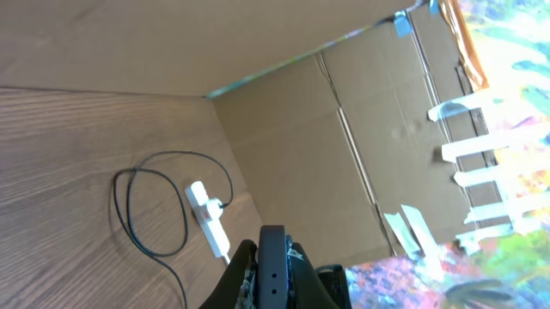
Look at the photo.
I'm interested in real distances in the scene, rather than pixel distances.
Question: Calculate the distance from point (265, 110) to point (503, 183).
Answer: around 0.861 metres

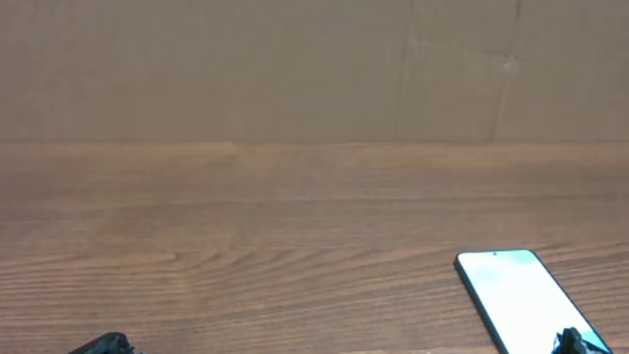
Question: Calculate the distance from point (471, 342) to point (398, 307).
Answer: around 0.060 metres

